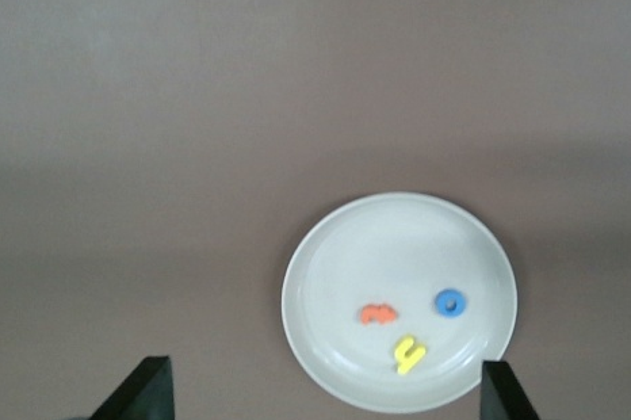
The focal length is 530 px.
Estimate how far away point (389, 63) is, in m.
0.426
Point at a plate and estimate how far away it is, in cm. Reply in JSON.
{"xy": [400, 287], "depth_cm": 45.9}
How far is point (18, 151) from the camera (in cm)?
44.9
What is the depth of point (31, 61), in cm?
43.4
